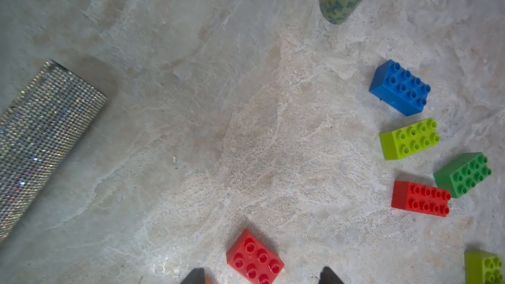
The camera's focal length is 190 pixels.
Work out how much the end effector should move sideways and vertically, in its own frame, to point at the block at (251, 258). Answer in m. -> Left 0.010m, then down 0.062m.
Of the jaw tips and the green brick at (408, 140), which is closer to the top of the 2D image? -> The green brick at (408, 140).
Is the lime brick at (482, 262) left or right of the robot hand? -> Right.
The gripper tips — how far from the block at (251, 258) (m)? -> 0.086m.
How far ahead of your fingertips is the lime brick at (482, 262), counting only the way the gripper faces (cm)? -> 10.0cm.
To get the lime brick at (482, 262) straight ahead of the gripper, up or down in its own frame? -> Down.
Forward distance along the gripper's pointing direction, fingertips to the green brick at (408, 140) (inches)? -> 5.7in.
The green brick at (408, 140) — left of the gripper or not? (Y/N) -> N.
